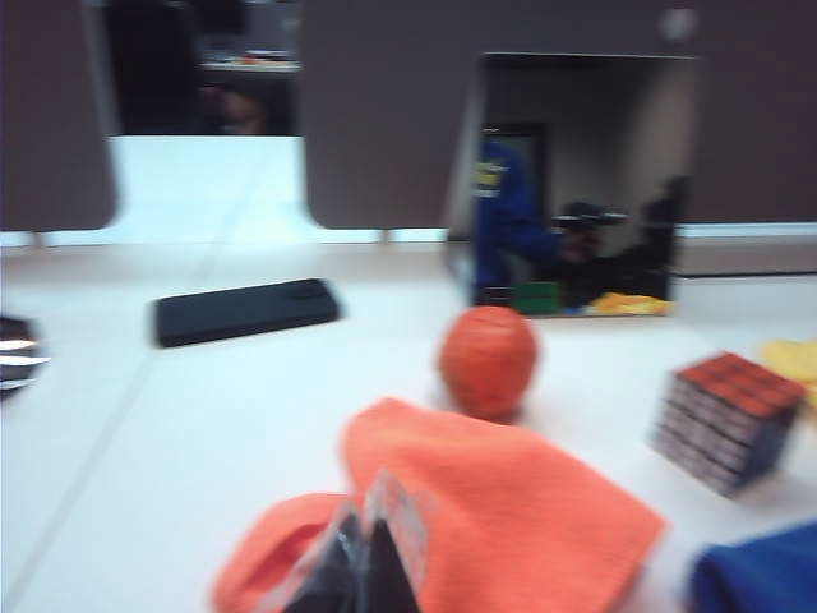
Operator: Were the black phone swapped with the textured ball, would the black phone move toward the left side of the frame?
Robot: no
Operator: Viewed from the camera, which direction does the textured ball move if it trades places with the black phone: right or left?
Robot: left
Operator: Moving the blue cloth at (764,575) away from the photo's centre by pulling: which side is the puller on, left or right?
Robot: right
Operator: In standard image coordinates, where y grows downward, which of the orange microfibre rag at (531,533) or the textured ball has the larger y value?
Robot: the orange microfibre rag
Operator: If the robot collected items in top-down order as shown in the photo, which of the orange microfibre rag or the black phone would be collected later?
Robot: the orange microfibre rag
